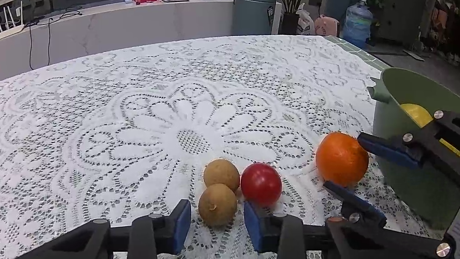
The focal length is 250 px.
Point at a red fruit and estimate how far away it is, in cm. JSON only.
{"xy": [261, 183], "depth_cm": 17.3}
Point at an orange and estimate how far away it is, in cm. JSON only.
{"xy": [341, 158], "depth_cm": 18.2}
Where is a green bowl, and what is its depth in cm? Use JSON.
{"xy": [421, 189], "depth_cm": 15.2}
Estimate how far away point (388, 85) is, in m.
0.220
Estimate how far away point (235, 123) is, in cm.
26.2
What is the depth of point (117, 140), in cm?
23.0
